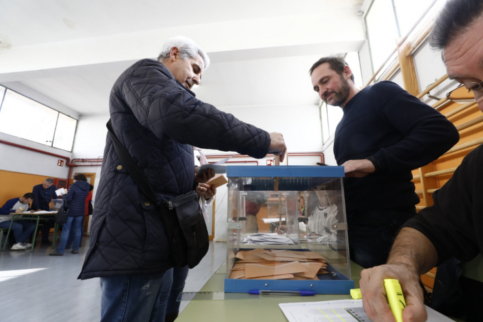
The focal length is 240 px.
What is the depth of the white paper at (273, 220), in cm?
89.7
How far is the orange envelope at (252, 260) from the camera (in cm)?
70.8
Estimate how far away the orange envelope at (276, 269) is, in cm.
64.6
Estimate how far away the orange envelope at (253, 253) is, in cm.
76.2
